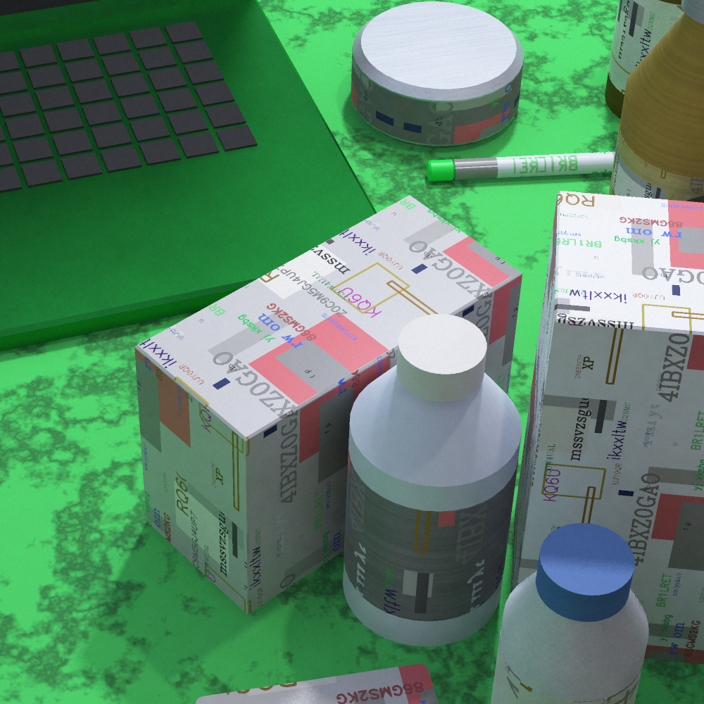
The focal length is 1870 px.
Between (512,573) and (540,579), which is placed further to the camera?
(512,573)

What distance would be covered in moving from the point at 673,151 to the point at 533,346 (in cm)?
12.5

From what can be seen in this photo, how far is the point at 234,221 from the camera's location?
33.69 inches

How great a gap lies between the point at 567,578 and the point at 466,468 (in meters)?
0.07

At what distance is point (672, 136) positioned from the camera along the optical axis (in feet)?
2.38

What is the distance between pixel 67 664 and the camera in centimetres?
68.5

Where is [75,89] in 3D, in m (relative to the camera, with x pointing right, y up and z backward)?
(-0.137, 0.130, -0.926)

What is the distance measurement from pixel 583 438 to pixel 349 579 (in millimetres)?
124

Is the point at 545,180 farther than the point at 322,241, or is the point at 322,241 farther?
the point at 545,180

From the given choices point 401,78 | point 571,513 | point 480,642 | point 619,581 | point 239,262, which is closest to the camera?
point 619,581

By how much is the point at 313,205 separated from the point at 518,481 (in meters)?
0.18

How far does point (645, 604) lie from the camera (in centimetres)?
67.3

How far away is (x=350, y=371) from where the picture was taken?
66.5 centimetres

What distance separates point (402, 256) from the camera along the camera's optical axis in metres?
0.71

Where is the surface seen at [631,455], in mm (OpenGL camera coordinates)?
(93, -34, -622)

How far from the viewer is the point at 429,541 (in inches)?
25.81

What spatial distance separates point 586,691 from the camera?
599mm
